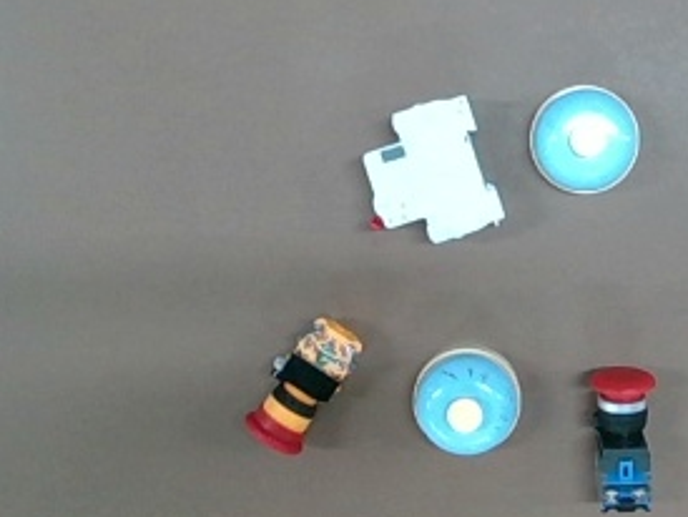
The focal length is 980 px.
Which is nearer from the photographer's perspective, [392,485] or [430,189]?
[430,189]

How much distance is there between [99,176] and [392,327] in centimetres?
19.7

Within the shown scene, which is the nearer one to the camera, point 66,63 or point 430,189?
point 430,189

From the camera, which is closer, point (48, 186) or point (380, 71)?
point (380, 71)

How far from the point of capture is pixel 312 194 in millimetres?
593

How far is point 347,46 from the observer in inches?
22.79

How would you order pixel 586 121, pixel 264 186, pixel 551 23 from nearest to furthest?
pixel 586 121
pixel 551 23
pixel 264 186

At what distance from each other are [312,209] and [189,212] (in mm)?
74

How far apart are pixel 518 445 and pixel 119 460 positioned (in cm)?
24.3

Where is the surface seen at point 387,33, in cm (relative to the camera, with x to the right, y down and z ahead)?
(2.6, -13.3, 57.4)

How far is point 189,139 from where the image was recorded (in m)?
0.601

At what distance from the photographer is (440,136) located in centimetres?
54.1

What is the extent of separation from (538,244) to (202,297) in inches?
8.05

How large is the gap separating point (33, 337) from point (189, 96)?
0.571 ft

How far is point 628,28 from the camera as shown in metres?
0.549

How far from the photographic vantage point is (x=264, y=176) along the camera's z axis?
23.48 inches

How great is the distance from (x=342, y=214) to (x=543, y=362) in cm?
15.0

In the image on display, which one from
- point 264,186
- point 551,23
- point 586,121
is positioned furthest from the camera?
point 264,186

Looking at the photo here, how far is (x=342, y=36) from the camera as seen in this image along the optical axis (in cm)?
57.9

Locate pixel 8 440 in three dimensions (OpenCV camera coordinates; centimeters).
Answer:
(-19.9, 10.9, 64.2)

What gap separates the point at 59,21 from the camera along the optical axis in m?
0.606

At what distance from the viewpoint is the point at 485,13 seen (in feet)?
1.846

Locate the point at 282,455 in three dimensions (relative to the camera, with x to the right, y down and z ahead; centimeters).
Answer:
(-3.5, 11.9, 61.5)
